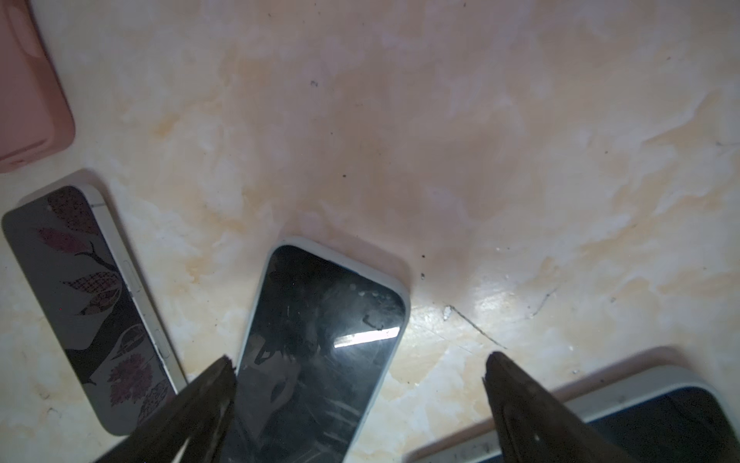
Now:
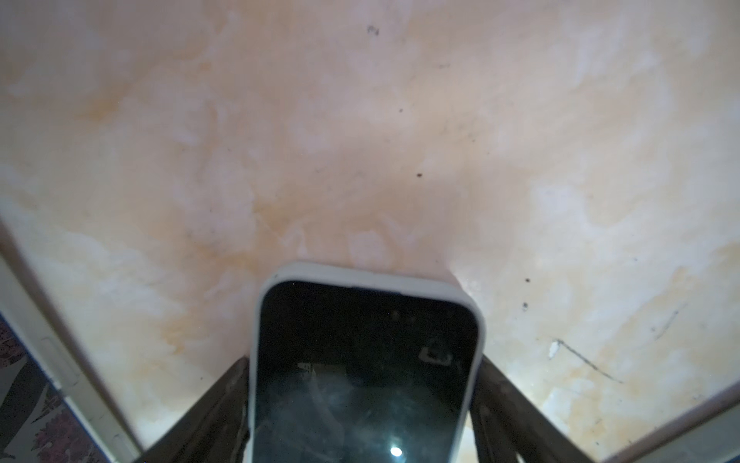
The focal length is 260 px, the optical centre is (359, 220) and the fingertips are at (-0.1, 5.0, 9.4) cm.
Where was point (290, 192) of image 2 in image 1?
[264, 183]
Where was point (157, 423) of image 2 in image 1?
[180, 328]
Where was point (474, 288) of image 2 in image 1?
[384, 257]
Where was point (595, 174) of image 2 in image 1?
[469, 181]
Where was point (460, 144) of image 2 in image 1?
[371, 156]
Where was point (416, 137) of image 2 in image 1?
[342, 150]
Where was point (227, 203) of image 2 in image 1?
[227, 187]
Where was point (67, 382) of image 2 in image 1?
[134, 289]
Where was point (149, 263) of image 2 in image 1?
[183, 222]
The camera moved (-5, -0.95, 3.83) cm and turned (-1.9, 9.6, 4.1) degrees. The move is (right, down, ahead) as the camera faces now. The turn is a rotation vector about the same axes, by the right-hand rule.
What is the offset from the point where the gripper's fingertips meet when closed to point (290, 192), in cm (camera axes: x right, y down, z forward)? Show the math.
In image 1: (264, 183)
Lens distortion: small
Without the rotation = (264, 183) rotated by (1.9, -9.6, -4.1) degrees = (207, 180)
Disparity in x = 207 - 290 = -83 px
Pixels from centre = 207 - 359 = -152 px
Depth = (focal length * move right - pixels from centre * move ahead) / disparity = (260 * (-5) - (-152) * 3.83) / (-83) = (-1300 - (-582.16)) / (-83) = -717.84 / (-83) = 8.6 cm
Right of the camera = (x - centre x) * depth / focal length = (290 - 359) * 8.6 / 260 = -2.3 cm
Down from the camera = (y - centre y) * depth / focal length = (192 - 220) * 8.6 / 260 = -0.9 cm
From the fingertips = (right, down, depth) - fingertips = (-2.3, -0.9, 8.6) - (-0.1, 5.0, 9.4) = (-2.2, -5.9, -0.8) cm
If I closed now, would that point be between the fingertips? no
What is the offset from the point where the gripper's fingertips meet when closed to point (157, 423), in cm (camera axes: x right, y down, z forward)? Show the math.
In image 1: (180, 328)
Lens distortion: small
Without the rotation = (180, 328) rotated by (1.9, -9.6, -4.1) degrees = (120, 348)
Disparity in y = 348 - 423 = -75 px
Pixels from centre = 348 - 220 = 128 px
Depth = (focal length * move down - pixels from centre * move ahead) / disparity = (260 * (-0.95) - 128 * 3.83) / (-75) = (-247 - 490.24) / (-75) = -737.24 / (-75) = 9.8 cm
Right of the camera: about -7.7 cm
Down from the camera: about 7.2 cm
From the fingertips = (right, down, depth) - fingertips = (-7.7, 7.2, 9.8) - (-0.1, 5.0, 9.4) = (-7.6, 2.2, 0.4) cm
If I closed now, would that point be between the fingertips? no
